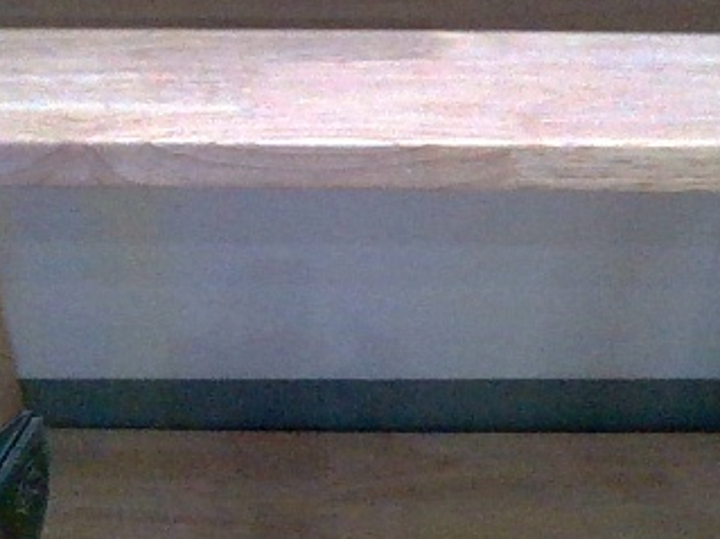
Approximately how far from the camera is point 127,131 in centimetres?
29.6

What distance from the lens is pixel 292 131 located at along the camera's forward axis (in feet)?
0.975

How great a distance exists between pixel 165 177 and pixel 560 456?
528mm

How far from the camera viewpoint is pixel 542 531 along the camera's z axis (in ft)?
2.226

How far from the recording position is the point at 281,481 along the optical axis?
713 mm

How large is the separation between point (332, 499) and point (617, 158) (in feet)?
1.541

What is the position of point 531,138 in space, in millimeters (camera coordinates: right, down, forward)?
(56, -43, 294)

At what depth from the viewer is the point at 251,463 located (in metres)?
0.726

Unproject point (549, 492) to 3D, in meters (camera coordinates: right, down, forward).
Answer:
(0.147, 0.174, 0.707)

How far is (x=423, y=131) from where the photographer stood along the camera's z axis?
11.74 inches

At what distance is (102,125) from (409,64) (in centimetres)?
12.4

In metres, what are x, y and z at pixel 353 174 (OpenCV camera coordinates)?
(-0.002, -0.031, 0.294)

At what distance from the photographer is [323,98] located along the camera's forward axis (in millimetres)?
323

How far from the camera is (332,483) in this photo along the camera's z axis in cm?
71.1

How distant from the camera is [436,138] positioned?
0.293m
